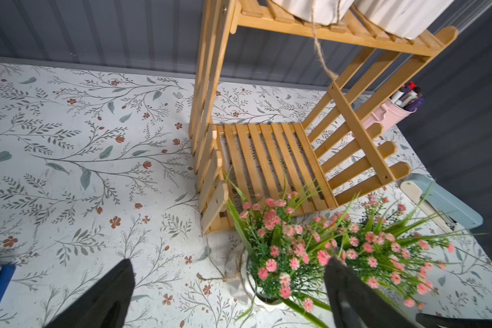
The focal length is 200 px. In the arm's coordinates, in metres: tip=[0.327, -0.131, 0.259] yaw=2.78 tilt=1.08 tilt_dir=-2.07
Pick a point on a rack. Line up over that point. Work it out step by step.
Rack: pixel (289, 167)
Where the gripper would land: (187, 287)
Error right in the picture ≈ 0.195 m
Error up in the picture ≈ 0.207 m
Picture right, in the arm's axes = (cos(yaw), sin(yaw)) = (cos(2.78), sin(2.78)) = (-0.935, 0.354)
Picture up, in the arm's axes = (-sin(yaw), cos(yaw)) = (-0.354, -0.935)
Move = error right × picture right + error up × picture up = 0.195 × (-0.935, 0.354) + 0.207 × (-0.354, -0.935) = (-0.256, -0.125) m
Goal = tip + move = (0.327, -0.131) + (-0.256, -0.125) = (0.071, -0.256) m
Length of the move = √((-0.256)² + (-0.125)²) = 0.285 m
Lined up already (within 0.02 m)? 0.285 ≥ 0.02, so no
